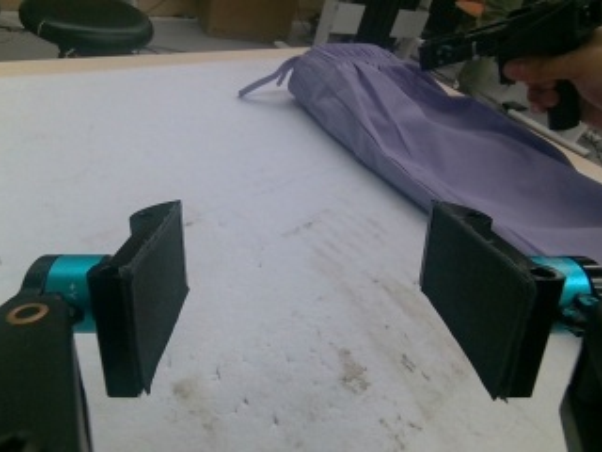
Work out how far the garment at [454, 149] is from the camera's viewpoint.
a) 356 mm
b) 127 mm
c) 213 mm
d) 595 mm
a
Depth estimate for the spot at [29, 138], please.
a) 130 mm
b) 253 mm
c) 492 mm
d) 67 mm
b
I need to know which of the spot at [217, 206] and the spot at [514, 294] is farther from the camera.
a) the spot at [514, 294]
b) the spot at [217, 206]
b
what is distance of the spot at [461, 243] to the camera
a) 47 mm
b) 95 mm
c) 388 mm
d) 192 mm
b
